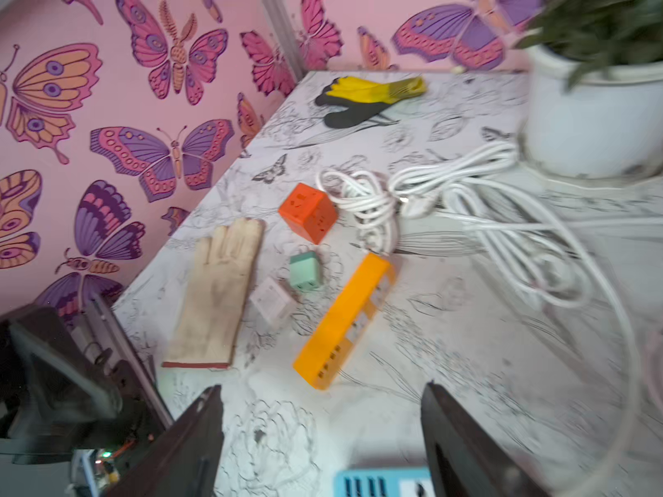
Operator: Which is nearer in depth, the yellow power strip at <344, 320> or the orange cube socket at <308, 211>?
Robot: The yellow power strip.
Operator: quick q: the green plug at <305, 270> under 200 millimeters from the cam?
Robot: No.
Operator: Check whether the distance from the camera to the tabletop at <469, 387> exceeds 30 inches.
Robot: No.
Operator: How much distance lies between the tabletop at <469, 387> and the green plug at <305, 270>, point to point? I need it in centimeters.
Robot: 23 centimeters.
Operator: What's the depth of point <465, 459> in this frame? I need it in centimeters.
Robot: 7 centimeters.
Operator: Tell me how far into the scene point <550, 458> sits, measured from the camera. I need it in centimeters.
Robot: 25 centimeters.
